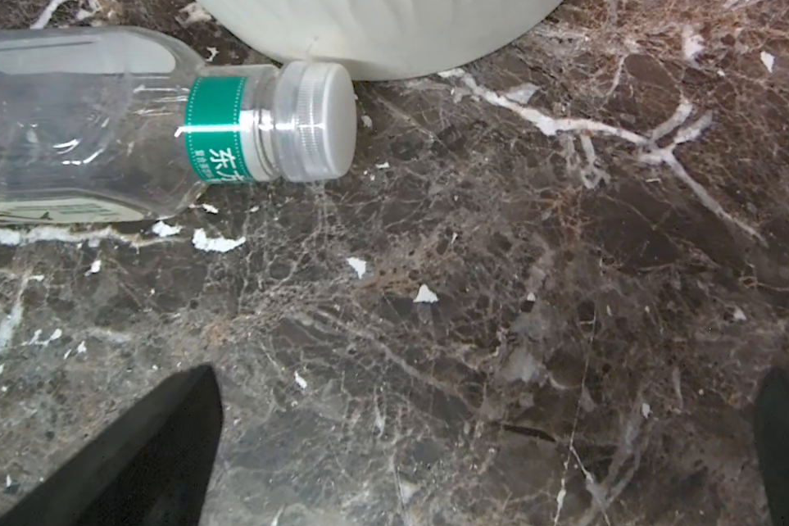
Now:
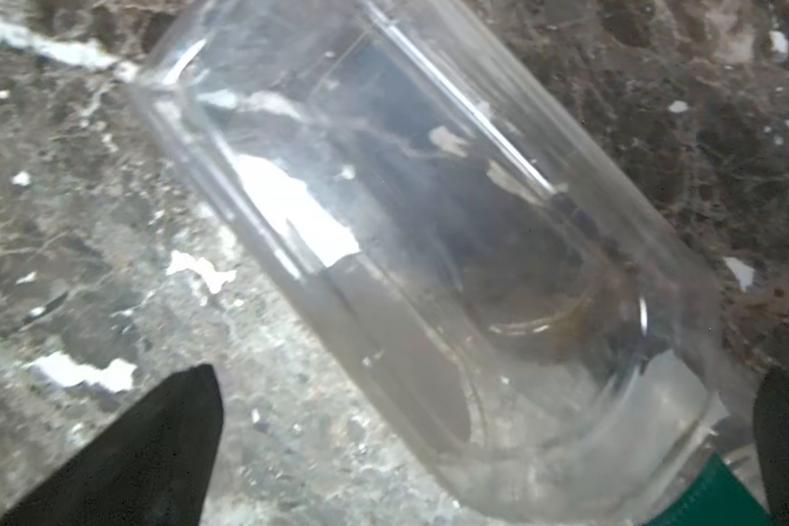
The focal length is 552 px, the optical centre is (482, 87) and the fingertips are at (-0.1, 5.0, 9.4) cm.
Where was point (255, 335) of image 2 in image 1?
[15, 411]
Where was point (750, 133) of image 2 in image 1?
[356, 177]
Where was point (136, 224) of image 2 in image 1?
out of view
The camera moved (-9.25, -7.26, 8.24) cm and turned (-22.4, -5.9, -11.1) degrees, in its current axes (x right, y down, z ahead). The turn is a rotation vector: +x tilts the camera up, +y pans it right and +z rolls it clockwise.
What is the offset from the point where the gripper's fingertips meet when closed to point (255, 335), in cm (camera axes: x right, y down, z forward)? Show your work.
Same point in image 1: (15, 411)
Lens distortion: small
With the camera's turn undone = (15, 411) rotated by (22.4, 5.9, 11.1) degrees = (120, 82)
Disparity in y = 82 - 335 = -253 px
Pixels from centre = 82 - 87 = -5 px
Depth = (focal length × move down - pixels from centre × move ahead) / disparity = (552 × (-7.26) - (-5) × 8.24) / (-253) = (-4007.52 - (-41.2)) / (-253) = -3966.32 / (-253) = 15.7 cm
Right of the camera ≈ -6.5 cm
Down from the camera ≈ 6.6 cm
From the fingertips = (right, down, depth) - fingertips = (-6.5, 6.6, 15.7) - (-0.1, 5.0, 9.4) = (-6.4, 1.6, 6.3) cm
Between the fingers? no
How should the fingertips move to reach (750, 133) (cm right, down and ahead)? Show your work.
Same point in image 1: (356, 177)
Lens distortion: small
With the camera's turn undone = (356, 177) rotated by (22.4, 5.9, 11.1) degrees = (419, -61)
Disparity in x = 419 - 750 = -331 px
Pixels from centre = 419 - 482 = -63 px
Depth = (focal length × move right - pixels from centre × move ahead) / disparity = (552 × (-9.25) - (-63) × 8.24) / (-331) = (-5106 - (-519.12)) / (-331) = -4586.88 / (-331) = 13.9 cm
Right of the camera = (x - centre x) × depth / focal length = (750 - 482) × 13.9 / 552 = 6.7 cm
Down from the camera = (y - centre y) × depth / focal length = (133 - 87) × 13.9 / 552 = 1.2 cm
From the fingertips = (right, down, depth) - fingertips = (6.7, 1.2, 13.9) - (-0.1, 5.0, 9.4) = (6.8, -3.8, 4.5) cm
Between the fingers? no
